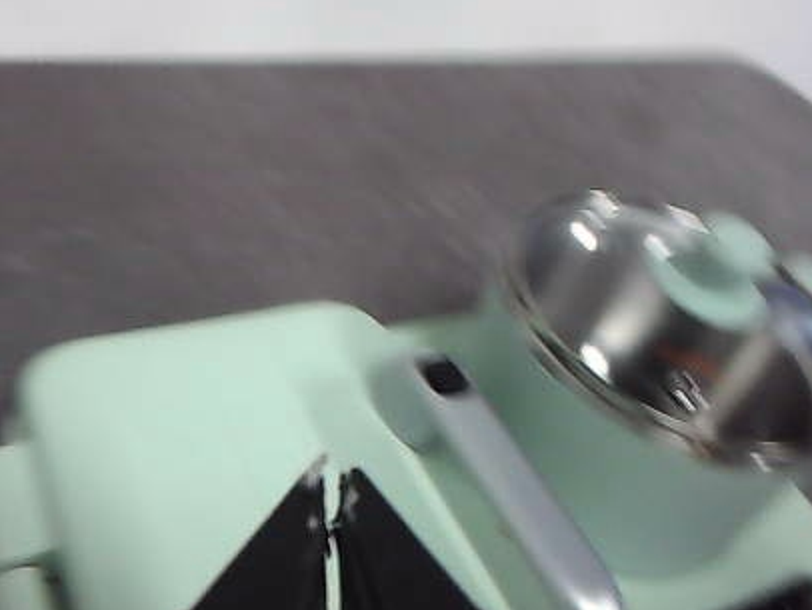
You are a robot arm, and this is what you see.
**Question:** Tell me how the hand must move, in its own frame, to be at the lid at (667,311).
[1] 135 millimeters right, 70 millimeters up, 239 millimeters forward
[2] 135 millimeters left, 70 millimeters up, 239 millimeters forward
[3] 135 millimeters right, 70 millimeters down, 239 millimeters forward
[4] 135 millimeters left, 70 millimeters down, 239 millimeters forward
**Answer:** [3]

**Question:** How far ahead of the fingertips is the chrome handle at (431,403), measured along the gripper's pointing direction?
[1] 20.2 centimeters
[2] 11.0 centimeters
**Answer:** [1]

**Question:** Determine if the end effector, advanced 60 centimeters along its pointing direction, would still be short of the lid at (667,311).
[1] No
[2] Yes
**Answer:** [1]

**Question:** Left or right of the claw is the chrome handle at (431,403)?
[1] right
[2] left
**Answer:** [1]

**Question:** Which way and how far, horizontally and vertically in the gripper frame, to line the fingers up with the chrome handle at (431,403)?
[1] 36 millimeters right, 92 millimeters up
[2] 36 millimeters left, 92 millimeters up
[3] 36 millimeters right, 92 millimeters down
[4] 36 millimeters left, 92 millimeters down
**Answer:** [3]

